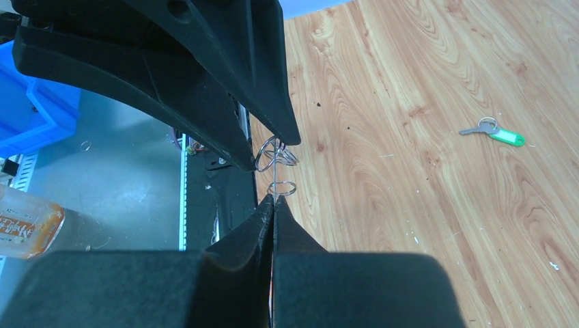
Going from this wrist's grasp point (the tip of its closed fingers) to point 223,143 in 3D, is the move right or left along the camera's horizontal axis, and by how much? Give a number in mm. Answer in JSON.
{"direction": "left", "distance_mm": 29}

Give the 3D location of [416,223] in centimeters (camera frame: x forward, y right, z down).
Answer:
(40.1, 17.8, 8.3)

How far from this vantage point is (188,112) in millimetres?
155

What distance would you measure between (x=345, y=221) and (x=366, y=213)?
3.2 cm

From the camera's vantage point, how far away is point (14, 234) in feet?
1.466

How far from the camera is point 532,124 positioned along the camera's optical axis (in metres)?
0.430

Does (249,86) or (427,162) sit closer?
(249,86)

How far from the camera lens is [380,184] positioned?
17.21 inches

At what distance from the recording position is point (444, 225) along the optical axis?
15.45 inches

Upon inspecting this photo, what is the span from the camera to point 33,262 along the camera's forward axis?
49.8cm

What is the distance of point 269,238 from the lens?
9.7cm

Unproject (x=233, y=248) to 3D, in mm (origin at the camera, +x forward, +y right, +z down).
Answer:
(81, -15, 24)

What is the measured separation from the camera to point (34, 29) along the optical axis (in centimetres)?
12.0

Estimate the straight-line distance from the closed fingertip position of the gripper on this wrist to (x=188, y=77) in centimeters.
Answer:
8.4

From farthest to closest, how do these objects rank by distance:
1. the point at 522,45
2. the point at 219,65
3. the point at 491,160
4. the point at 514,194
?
the point at 522,45 → the point at 491,160 → the point at 514,194 → the point at 219,65

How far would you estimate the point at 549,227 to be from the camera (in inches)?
14.39

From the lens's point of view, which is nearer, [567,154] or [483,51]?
[567,154]

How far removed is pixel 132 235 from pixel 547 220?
0.600 metres

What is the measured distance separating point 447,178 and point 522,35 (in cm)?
31.2

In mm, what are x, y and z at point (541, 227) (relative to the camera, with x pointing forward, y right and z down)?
(367, 321, 83)

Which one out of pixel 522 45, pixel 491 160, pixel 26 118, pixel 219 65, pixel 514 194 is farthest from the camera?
pixel 26 118

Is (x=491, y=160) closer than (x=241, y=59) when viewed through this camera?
No

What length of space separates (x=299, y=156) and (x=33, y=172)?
55.8 centimetres

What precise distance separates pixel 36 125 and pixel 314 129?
25.14 inches

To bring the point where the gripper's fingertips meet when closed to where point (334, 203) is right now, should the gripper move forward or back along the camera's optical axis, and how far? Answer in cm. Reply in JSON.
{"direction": "forward", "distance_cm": 29.0}

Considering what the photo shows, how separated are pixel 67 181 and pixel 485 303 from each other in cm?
71.3

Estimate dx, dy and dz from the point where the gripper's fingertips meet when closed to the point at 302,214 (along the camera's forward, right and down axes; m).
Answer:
(0.293, 0.029, 0.059)
